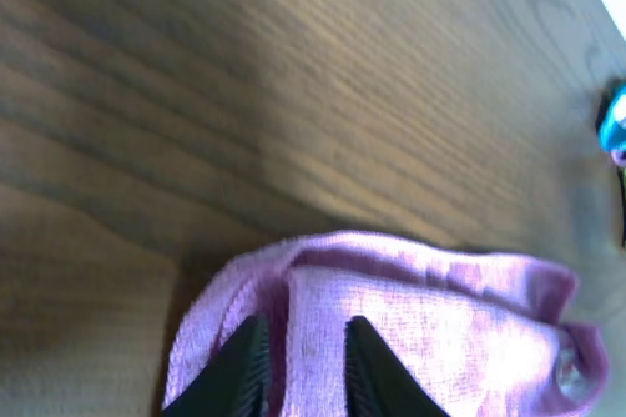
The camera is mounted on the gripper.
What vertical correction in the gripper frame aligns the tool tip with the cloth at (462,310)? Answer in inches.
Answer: down by 3
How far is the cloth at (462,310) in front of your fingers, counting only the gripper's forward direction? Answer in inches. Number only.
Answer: 4
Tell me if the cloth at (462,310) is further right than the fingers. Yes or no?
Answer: Yes
